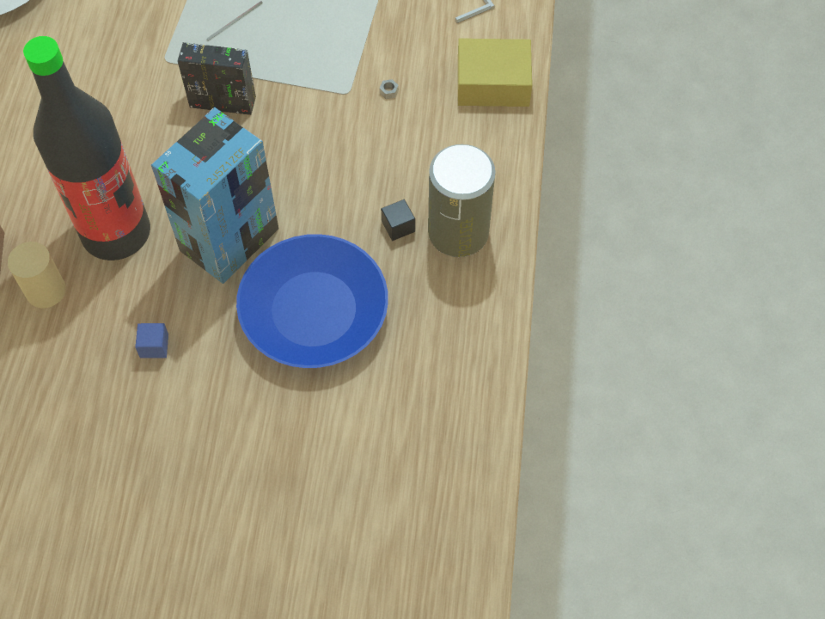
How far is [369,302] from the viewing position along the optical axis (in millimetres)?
1279

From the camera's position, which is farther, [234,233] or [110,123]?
[234,233]

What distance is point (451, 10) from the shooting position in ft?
4.84

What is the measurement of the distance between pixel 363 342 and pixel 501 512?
21.9 centimetres

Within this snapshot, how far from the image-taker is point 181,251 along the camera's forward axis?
131.6 centimetres

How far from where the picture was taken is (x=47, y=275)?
1.25 metres

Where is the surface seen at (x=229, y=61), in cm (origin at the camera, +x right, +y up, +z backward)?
(-19.9, 26.9, -133.3)

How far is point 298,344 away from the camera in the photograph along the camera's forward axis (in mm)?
1265

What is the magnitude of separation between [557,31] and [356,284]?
137.0 cm

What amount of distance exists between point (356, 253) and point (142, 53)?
385 mm

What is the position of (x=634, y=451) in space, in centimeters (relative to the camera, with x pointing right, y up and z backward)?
(37.6, -24.1, -207.9)

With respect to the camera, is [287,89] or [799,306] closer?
[287,89]

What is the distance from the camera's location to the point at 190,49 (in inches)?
52.78

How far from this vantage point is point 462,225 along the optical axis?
125.6 centimetres

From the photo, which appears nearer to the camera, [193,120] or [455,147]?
[455,147]

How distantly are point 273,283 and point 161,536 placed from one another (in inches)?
11.30

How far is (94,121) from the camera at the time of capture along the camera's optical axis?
1.14 m
